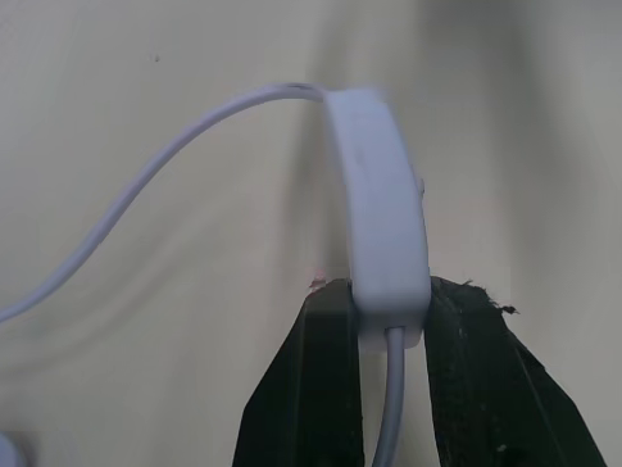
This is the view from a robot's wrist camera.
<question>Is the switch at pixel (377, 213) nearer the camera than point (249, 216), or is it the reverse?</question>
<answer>switch at pixel (377, 213)</answer>
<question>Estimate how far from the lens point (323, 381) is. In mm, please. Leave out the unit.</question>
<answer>67</answer>
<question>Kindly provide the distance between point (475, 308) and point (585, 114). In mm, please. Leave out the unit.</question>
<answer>156</answer>
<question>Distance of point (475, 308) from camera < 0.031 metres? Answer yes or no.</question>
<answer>no</answer>
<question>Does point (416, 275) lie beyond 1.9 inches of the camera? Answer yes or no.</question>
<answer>yes</answer>
